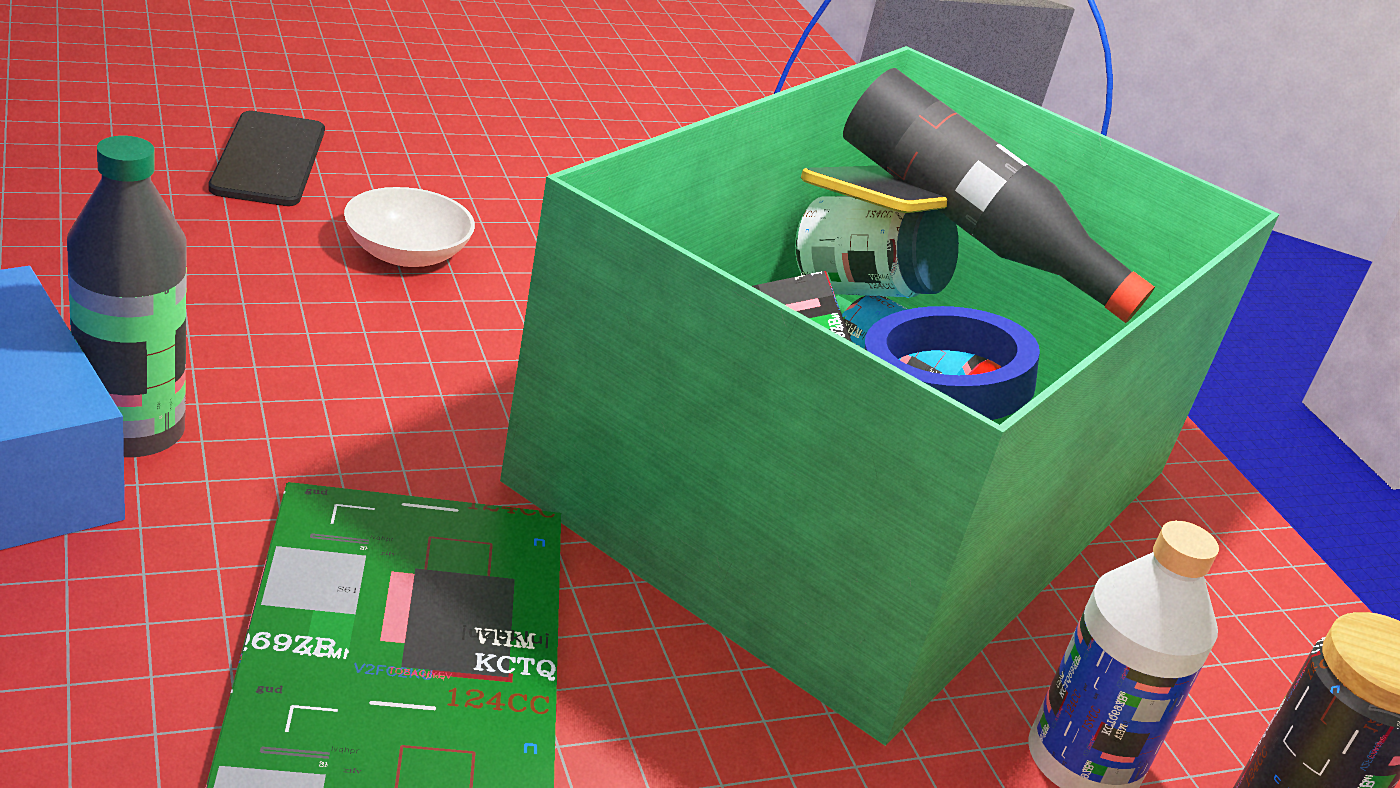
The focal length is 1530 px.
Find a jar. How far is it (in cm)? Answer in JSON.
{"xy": [876, 248], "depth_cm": 106.3}
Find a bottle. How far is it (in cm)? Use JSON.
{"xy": [1129, 665], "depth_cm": 80.0}
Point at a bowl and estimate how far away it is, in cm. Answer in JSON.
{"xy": [408, 225], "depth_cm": 121.6}
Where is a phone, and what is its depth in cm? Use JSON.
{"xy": [267, 159], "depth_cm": 125.6}
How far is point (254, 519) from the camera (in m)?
0.910
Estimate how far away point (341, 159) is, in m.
1.298
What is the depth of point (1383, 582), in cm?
266.7
